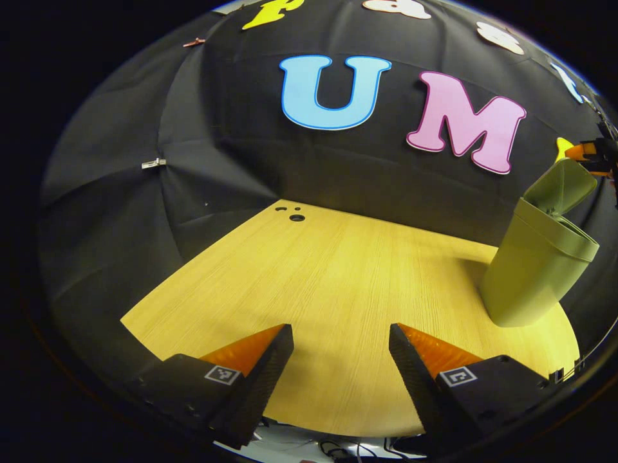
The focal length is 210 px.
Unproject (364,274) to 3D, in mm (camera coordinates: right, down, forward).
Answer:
(131, 116, 468)

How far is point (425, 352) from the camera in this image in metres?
0.089

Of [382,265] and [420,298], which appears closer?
[420,298]

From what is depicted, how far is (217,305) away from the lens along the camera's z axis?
34.7 centimetres

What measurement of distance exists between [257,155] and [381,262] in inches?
23.04

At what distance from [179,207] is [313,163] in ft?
1.811

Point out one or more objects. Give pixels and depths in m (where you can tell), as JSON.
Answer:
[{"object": "wooden table", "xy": [327, 277], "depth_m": 0.451}, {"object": "olive-green bin", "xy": [533, 270]}]

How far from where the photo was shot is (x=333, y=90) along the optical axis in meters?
0.470

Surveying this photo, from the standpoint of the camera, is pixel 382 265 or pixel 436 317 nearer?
pixel 436 317

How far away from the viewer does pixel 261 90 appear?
1.701 ft

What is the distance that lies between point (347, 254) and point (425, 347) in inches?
17.55

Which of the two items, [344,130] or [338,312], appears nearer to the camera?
[338,312]

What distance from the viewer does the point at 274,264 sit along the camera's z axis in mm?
481

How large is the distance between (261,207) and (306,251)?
1.270 feet

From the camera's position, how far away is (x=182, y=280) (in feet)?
1.287

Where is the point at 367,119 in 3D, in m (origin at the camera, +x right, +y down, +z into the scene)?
(0.156, -0.375, 0.506)

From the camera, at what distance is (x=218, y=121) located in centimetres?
62.1

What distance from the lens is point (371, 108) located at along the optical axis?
47.4 centimetres
